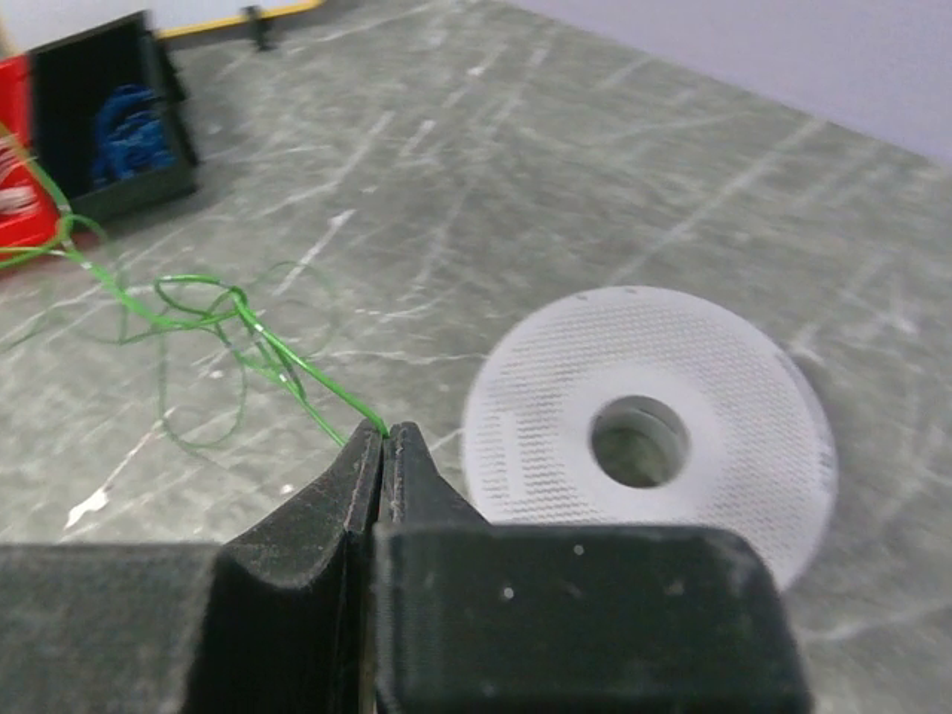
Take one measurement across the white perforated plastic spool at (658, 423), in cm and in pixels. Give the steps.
Physical size ≈ 19.9 cm
Edges: (474, 381), (835, 464)
Apparent size = √((835 − 474)² + (464 − 381)²) = 370 px
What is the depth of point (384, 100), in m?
0.59
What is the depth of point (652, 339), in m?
0.39
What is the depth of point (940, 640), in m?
0.36
